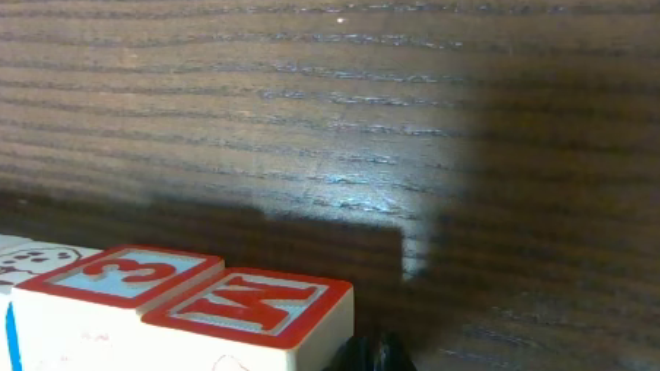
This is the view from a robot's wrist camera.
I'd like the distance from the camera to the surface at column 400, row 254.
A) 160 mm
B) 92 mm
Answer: B
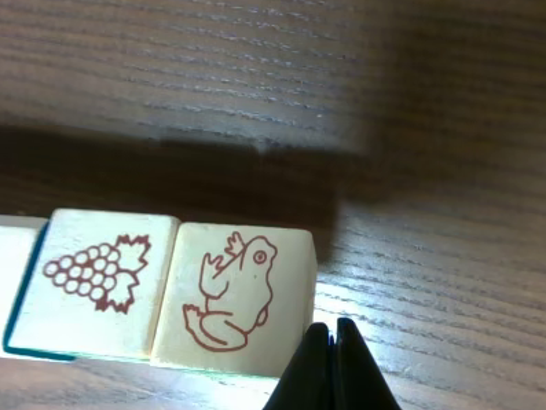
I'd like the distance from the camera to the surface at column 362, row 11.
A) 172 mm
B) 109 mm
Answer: B
